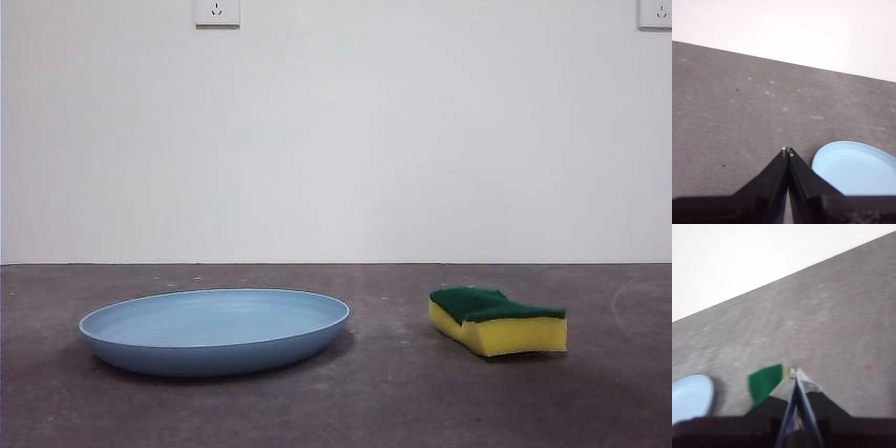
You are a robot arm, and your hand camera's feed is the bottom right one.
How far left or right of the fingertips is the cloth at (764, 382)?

5.1 centimeters to the left

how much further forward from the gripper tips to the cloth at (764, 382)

Roughly 17.1 centimeters

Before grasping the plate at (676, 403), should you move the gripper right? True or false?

False

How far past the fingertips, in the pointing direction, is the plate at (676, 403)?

Roughly 24.4 centimeters

